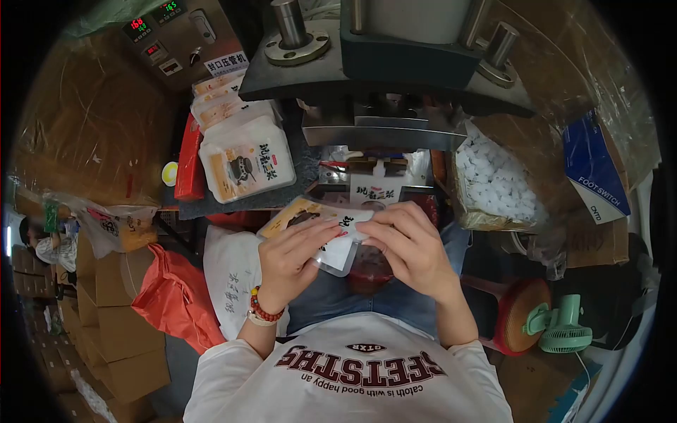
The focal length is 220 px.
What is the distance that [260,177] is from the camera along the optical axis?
399 millimetres

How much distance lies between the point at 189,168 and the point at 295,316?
40.5cm

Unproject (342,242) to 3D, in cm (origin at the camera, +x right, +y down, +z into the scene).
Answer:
(0.7, 2.7, 25.0)

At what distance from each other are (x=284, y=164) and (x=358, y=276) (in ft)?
1.06

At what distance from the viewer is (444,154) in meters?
0.39

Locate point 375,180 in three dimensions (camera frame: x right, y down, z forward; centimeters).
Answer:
(6.7, -6.5, 36.6)

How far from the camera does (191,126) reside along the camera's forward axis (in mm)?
394

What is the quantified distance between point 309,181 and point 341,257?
0.671ft

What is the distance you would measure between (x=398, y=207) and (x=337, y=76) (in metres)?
0.14

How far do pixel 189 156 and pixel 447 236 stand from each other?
2.184 feet

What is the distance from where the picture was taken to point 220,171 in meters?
0.39

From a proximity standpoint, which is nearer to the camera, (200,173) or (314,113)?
(314,113)

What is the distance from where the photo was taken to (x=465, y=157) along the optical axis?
0.35 metres

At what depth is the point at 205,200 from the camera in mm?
410

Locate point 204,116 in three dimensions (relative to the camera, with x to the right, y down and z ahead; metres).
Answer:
(-0.279, -0.215, 0.360)

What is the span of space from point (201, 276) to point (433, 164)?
66.7cm

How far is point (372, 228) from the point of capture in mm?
218

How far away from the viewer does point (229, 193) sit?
0.40 m

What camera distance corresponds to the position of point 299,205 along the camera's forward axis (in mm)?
351
